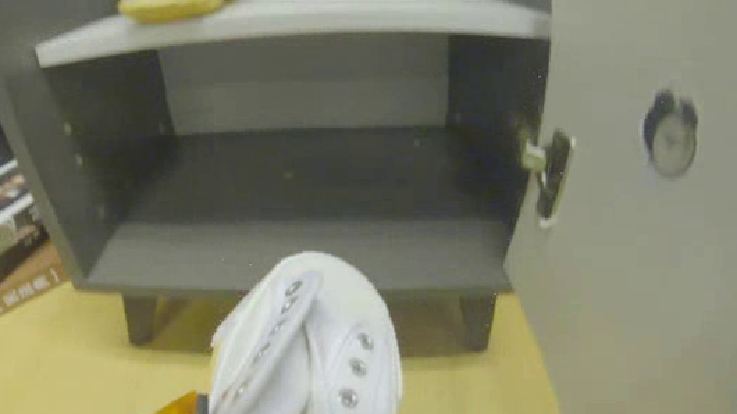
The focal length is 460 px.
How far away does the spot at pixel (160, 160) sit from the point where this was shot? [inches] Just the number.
16.6
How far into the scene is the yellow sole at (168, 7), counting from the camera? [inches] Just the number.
8.3
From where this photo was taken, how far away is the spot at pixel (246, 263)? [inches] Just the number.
11.4
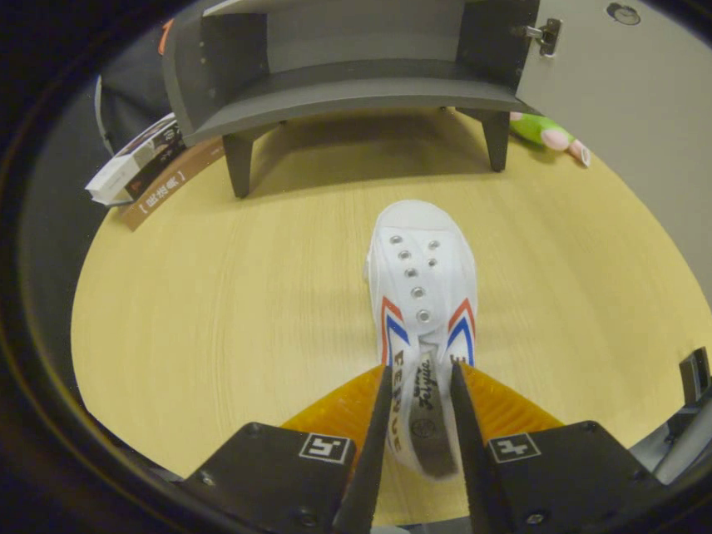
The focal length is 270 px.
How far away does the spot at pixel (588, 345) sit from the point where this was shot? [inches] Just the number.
5.9
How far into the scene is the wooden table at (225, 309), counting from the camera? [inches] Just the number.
8.4
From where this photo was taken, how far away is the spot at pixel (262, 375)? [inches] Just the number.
7.0
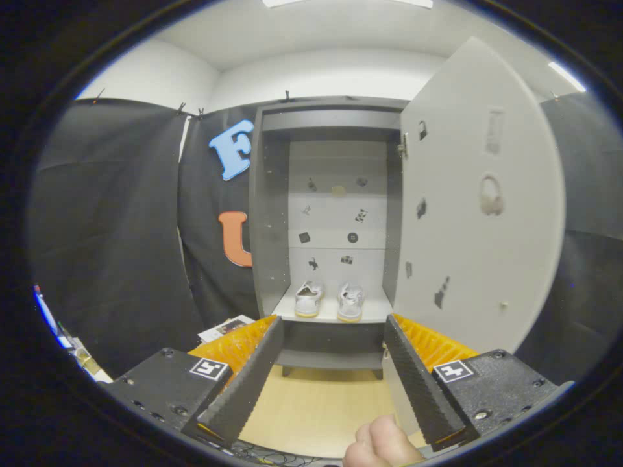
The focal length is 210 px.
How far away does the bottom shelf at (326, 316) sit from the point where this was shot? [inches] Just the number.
20.7
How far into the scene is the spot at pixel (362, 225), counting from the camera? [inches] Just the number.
29.4
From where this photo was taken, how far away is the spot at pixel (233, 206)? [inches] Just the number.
38.8
